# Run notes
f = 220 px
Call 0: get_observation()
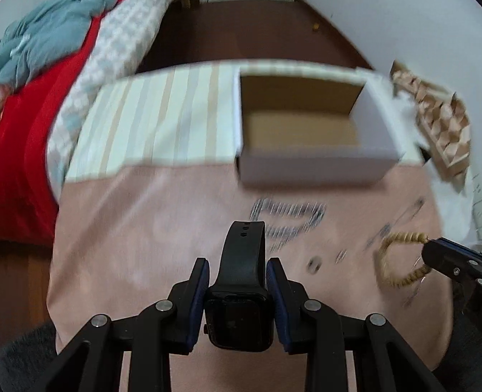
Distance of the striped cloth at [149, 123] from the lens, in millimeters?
292
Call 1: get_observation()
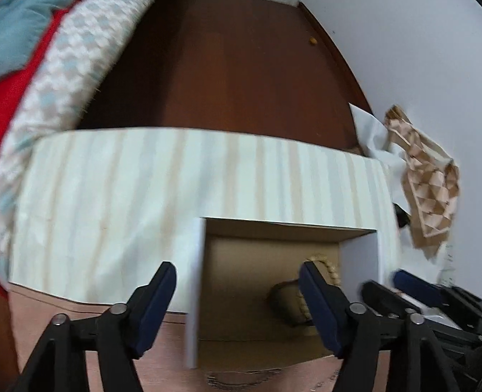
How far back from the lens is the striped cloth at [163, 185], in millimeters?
236
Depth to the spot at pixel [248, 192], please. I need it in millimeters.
256
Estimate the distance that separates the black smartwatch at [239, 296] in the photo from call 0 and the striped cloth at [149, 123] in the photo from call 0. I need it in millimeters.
286
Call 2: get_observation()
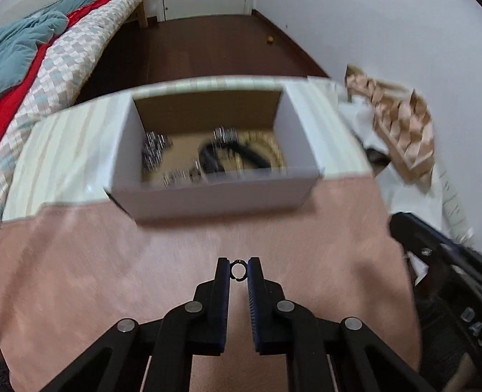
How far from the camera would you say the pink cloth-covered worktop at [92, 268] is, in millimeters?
185
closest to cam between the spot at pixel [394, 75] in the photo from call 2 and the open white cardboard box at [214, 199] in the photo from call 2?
open white cardboard box at [214, 199] in the photo from call 2
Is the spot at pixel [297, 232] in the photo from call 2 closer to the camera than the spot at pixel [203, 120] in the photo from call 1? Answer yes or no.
yes
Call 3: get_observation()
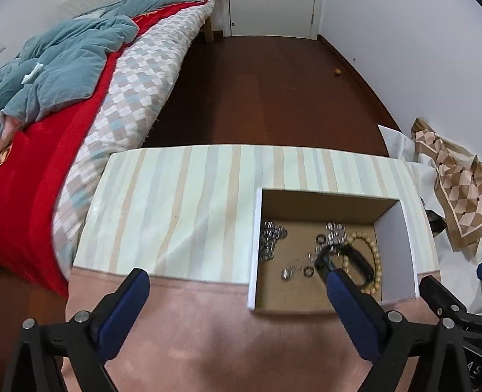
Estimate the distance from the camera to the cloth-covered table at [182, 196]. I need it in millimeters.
306
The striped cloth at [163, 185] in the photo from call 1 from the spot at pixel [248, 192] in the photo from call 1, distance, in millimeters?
97
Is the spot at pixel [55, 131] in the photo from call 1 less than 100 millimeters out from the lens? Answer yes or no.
no
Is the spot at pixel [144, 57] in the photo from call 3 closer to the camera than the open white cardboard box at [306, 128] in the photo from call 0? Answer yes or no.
no
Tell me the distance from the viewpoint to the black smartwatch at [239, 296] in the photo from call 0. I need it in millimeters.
88
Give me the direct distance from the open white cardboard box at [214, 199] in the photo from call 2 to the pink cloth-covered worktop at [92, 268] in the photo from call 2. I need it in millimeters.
152
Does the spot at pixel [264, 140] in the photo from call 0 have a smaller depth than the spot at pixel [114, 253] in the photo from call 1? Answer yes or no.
no
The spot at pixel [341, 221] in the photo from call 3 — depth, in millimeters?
274
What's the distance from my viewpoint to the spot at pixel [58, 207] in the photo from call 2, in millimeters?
201
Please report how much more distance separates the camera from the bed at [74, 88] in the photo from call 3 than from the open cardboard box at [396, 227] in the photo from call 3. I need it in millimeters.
147
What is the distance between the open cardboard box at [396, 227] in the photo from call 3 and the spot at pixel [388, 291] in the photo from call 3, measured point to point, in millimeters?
81
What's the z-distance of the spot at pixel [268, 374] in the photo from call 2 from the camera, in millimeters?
155
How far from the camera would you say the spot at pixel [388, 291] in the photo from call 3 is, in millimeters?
212
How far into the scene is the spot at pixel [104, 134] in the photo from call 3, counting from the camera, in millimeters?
356
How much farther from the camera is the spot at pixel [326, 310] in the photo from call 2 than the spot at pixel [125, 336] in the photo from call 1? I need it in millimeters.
129
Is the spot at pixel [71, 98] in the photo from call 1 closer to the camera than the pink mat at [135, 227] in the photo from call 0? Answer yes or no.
no
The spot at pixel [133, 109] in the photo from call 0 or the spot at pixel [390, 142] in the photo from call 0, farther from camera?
spot at pixel [133, 109] in the photo from call 0
